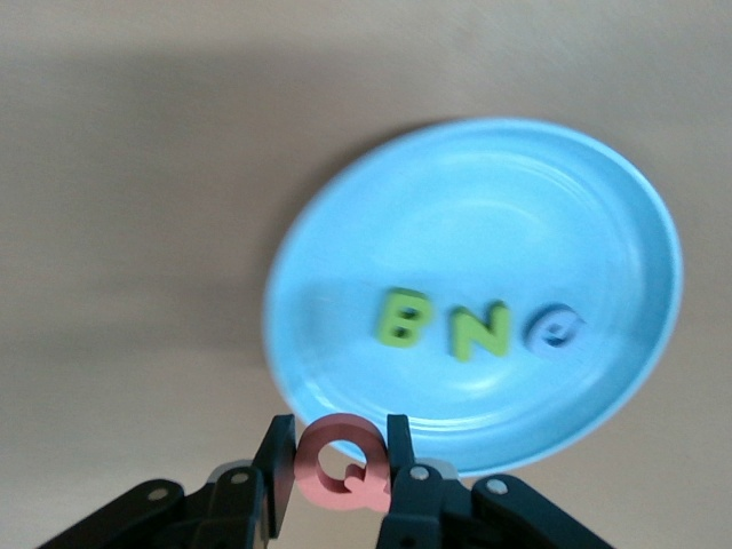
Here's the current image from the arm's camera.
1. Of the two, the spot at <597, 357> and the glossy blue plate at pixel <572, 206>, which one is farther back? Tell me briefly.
Looks like the spot at <597, 357>.
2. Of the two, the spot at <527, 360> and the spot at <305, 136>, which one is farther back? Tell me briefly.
Looks like the spot at <527, 360>.
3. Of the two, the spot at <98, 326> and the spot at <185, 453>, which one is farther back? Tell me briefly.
Looks like the spot at <185, 453>.
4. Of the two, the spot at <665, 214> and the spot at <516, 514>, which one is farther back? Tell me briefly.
Looks like the spot at <665, 214>.
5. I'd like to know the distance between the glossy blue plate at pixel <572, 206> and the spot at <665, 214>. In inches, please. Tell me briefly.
Roughly 1.5 inches.
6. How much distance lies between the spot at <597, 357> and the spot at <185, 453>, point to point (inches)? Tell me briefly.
About 9.9 inches apart.
